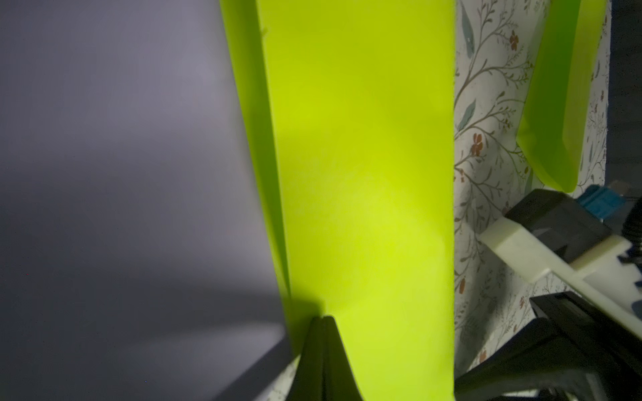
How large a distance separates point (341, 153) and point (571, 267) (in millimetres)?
138

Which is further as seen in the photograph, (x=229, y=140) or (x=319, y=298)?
(x=319, y=298)

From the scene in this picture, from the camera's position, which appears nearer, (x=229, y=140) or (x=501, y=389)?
(x=229, y=140)

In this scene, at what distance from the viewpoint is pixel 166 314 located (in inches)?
2.66

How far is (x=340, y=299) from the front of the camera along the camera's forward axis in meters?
0.101

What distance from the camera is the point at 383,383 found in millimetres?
119

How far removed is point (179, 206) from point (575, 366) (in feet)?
0.712

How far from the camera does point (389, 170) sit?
0.103 m

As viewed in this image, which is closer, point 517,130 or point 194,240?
point 194,240

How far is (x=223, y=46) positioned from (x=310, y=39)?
1.06 inches

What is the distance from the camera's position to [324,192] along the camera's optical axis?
0.089m

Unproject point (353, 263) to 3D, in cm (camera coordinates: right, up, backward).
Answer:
(1.5, -2.7, -10.2)

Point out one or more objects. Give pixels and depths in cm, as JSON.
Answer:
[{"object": "purple sheet", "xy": [121, 156], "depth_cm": 5.8}]

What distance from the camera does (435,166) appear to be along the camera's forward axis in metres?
0.129

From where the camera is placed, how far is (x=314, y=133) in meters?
0.081

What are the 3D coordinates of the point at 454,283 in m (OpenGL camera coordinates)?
(0.093, -0.055, -0.155)

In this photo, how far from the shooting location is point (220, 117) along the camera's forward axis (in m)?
0.068

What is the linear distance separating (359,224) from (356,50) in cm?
6.4
